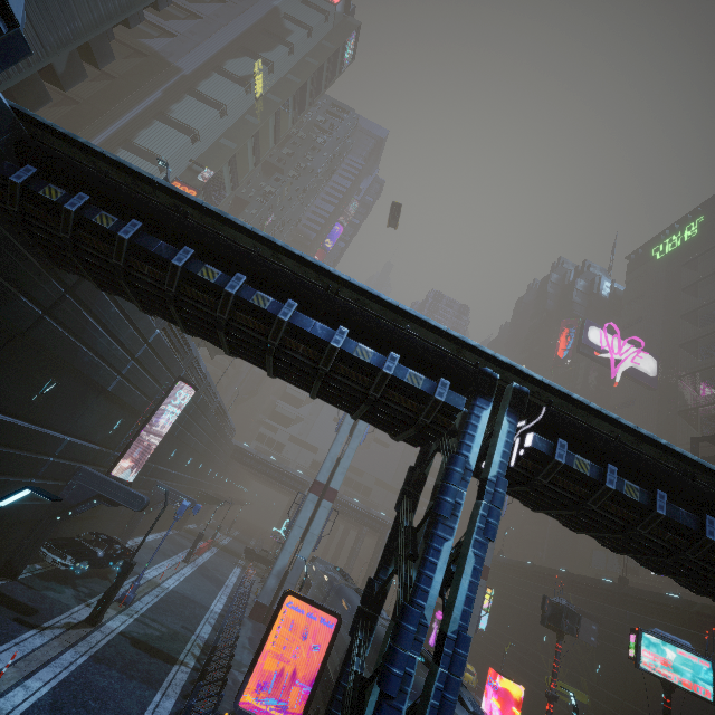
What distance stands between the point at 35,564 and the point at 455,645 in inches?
846

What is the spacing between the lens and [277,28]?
53938mm

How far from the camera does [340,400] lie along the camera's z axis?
944cm

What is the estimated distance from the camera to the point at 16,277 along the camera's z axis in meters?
9.81

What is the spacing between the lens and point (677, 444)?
160 feet

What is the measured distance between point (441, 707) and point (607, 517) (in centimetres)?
580

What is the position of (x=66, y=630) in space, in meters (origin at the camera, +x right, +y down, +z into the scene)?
(-11.28, 10.59, 13.86)

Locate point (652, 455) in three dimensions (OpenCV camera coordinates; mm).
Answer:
(7504, 2482, 9078)

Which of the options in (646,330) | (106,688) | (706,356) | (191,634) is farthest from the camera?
(646,330)

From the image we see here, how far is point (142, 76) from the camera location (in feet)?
146

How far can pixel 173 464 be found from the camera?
31.1m

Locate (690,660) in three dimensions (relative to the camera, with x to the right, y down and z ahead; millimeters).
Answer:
(13876, 12621, 14875)

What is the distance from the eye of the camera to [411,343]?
841cm

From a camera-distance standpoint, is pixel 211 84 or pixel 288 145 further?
pixel 288 145

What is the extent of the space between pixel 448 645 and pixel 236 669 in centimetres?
1643

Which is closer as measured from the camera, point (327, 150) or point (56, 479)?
point (56, 479)

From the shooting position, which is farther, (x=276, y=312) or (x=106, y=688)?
(x=106, y=688)

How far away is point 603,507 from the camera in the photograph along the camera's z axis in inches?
336

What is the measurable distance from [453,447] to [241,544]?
5841 centimetres

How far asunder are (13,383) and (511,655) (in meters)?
49.5

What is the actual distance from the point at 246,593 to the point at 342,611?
1160 cm

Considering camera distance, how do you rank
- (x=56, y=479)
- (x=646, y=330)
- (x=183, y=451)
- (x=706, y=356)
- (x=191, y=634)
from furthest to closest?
(x=646, y=330) → (x=706, y=356) → (x=183, y=451) → (x=191, y=634) → (x=56, y=479)

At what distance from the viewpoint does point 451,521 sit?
7289 mm
